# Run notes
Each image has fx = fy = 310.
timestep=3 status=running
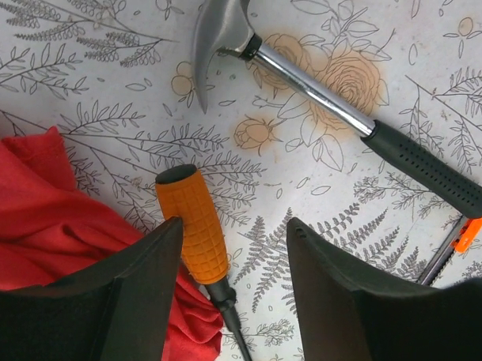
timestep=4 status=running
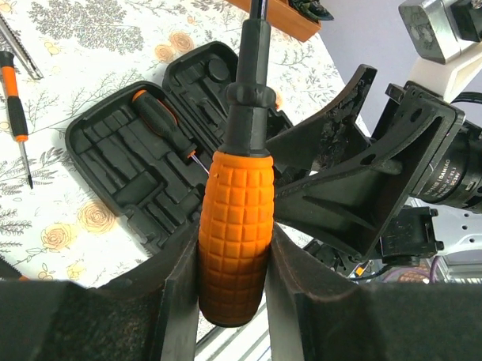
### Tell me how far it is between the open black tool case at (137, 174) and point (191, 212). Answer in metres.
Looks like 0.079 m.

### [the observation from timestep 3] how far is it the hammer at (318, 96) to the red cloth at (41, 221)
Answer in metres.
roughly 0.143 m

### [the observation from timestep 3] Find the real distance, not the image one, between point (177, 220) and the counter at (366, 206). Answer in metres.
I get 0.121 m.

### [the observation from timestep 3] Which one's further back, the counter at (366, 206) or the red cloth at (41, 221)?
The counter is more distant.

